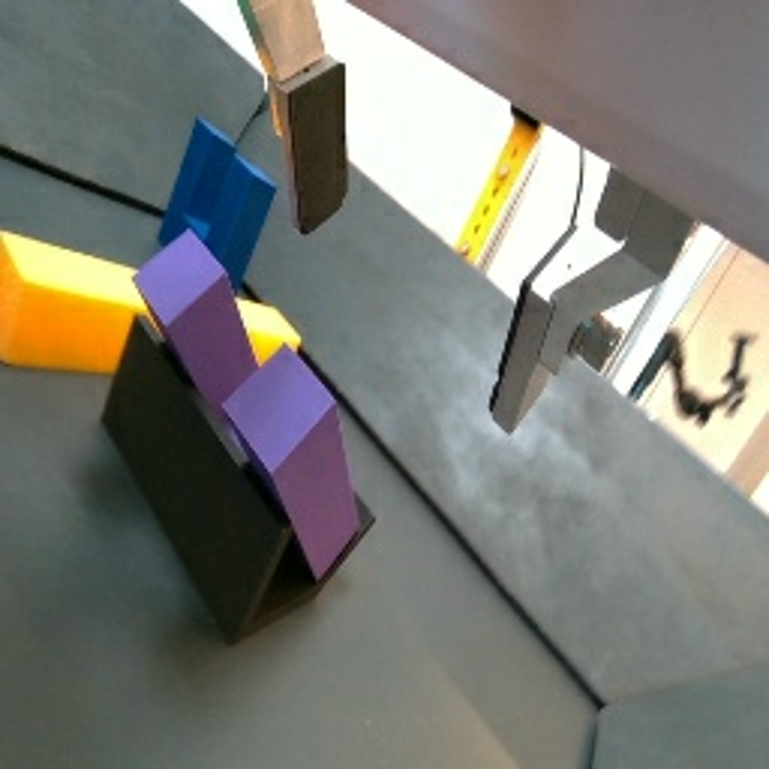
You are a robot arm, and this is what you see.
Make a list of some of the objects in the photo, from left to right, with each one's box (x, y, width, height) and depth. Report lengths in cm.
1. yellow block: [0, 231, 300, 141], 23.6 cm
2. black rectangular holder: [102, 318, 270, 325], 19.3 cm
3. purple block: [135, 231, 123, 184], 19.3 cm
4. blue plastic block: [159, 120, 75, 126], 44.1 cm
5. blue plastic block: [201, 156, 75, 132], 40.5 cm
6. purple block: [225, 348, 132, 232], 16.5 cm

